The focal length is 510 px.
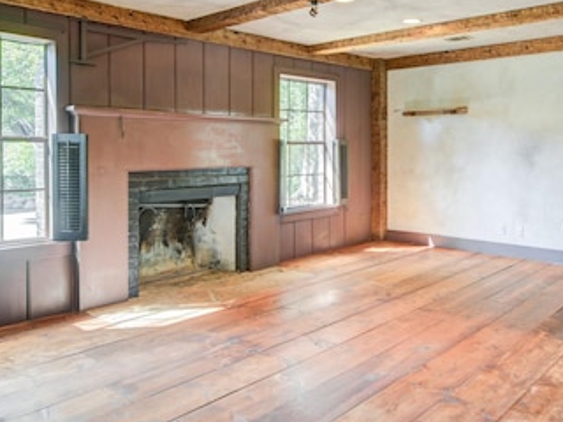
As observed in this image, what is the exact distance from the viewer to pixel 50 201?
14.0 feet

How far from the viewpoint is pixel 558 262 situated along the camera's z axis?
5131 millimetres

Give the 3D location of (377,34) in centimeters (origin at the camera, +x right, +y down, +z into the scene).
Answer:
(100, -185, 503)

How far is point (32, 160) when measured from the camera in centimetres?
421

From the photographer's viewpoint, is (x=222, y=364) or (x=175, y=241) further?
(x=175, y=241)

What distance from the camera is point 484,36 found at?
4886 millimetres

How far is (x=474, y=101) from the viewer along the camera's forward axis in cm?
570

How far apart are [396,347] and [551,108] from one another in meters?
3.42

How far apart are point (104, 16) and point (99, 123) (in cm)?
87

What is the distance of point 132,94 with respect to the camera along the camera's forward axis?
455cm

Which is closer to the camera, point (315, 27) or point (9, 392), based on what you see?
point (9, 392)

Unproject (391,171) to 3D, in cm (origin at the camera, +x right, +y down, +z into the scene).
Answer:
(150, -54, 669)

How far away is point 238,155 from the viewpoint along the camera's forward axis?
5.22 metres

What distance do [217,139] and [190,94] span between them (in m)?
0.49

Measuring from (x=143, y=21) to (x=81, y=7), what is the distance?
50cm

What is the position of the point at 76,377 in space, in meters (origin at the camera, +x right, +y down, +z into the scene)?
(-1.10, 0.90, 3.19)

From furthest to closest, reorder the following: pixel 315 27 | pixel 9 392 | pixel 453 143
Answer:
pixel 453 143 → pixel 315 27 → pixel 9 392

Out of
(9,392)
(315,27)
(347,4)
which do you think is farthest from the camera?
(315,27)

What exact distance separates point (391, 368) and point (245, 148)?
293 cm

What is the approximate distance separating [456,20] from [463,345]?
2927mm

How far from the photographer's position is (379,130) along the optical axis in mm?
6639

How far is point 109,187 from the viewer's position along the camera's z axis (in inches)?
174

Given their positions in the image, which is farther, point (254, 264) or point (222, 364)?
point (254, 264)
